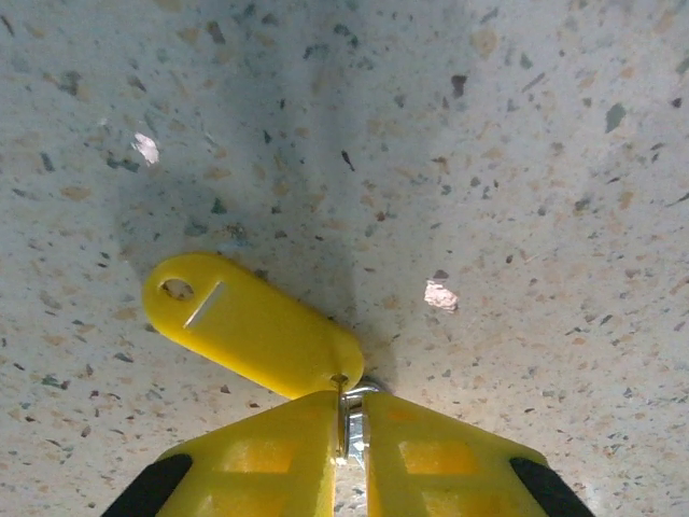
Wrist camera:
At which pixel can you see a yellow key, and how far away, in cm?
(x=252, y=330), 8 cm
